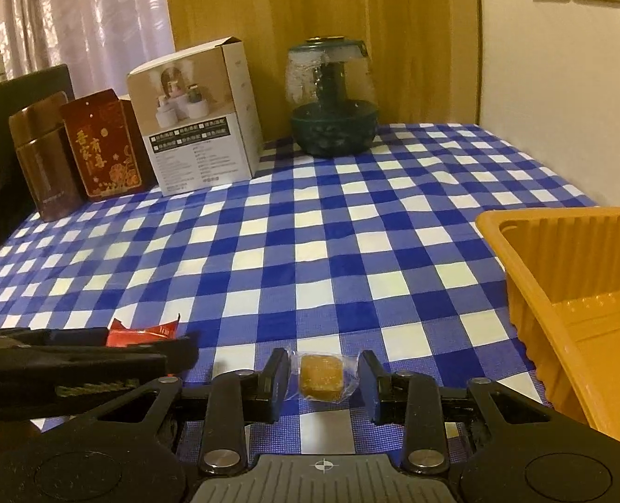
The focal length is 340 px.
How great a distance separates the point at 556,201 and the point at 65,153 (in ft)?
2.236

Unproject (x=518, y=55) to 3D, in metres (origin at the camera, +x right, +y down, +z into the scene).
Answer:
(0.312, -0.307, 0.400)

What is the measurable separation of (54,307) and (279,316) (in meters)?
0.243

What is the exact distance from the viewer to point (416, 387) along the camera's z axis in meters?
0.082

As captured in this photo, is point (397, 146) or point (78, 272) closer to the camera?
point (78, 272)

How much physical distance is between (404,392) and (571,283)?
0.650ft

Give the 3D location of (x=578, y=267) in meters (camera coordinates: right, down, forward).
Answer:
(0.192, 0.008, 0.196)

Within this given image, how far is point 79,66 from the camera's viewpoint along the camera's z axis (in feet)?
3.643

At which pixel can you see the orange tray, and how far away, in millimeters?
[603,306], 194 millimeters

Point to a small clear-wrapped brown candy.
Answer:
(322, 378)

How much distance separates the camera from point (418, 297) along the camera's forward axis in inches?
9.42

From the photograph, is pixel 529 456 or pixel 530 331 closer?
pixel 529 456

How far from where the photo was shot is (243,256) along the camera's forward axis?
1.013 feet

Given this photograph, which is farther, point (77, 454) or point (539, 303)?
point (539, 303)

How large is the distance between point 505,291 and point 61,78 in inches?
41.87

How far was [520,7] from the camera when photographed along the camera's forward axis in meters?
0.351

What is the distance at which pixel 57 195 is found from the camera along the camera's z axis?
444 mm

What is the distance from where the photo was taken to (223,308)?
0.256 metres

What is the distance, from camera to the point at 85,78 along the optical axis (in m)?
1.144
